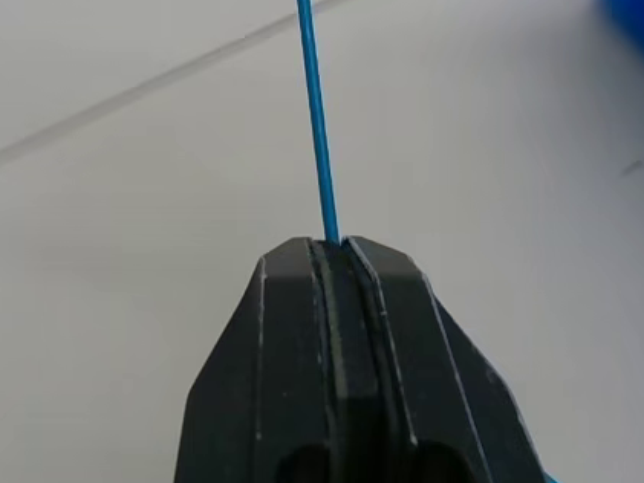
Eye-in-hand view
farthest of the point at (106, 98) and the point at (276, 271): the point at (106, 98)
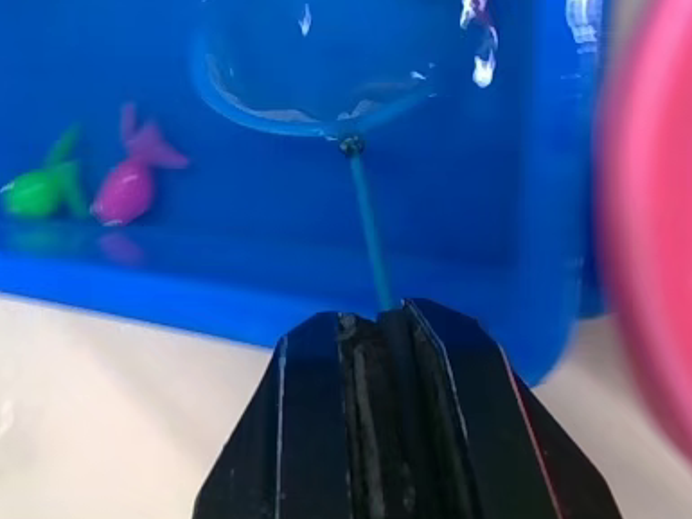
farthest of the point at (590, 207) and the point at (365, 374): the point at (590, 207)
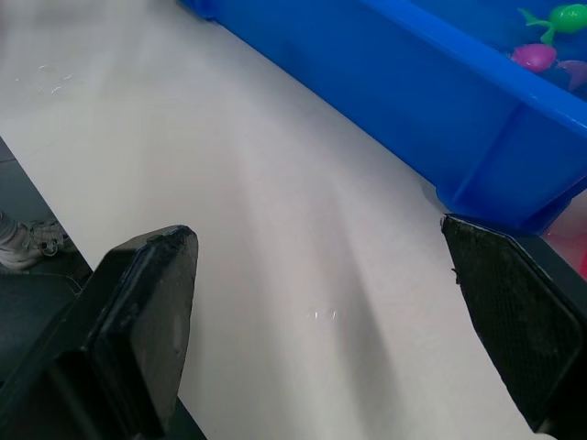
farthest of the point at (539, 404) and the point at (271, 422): the point at (271, 422)
